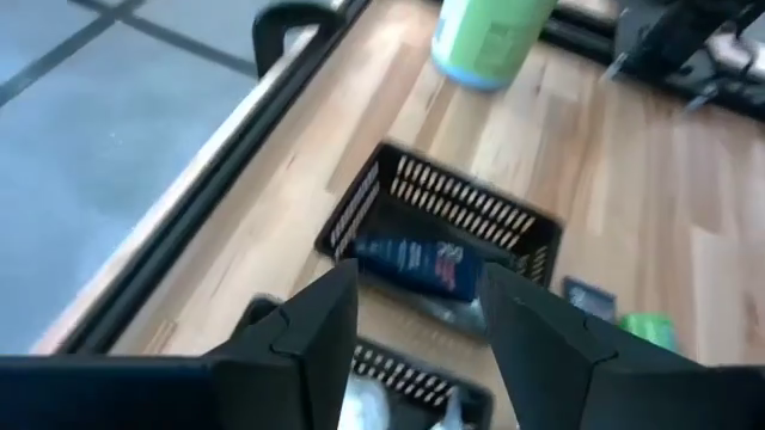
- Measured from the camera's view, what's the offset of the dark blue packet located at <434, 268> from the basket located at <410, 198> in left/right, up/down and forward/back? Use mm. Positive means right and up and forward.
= 16, -55, -37
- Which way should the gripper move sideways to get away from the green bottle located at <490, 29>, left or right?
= left
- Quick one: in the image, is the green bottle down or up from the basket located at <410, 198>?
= up
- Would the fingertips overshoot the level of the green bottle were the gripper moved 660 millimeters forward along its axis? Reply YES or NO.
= YES.
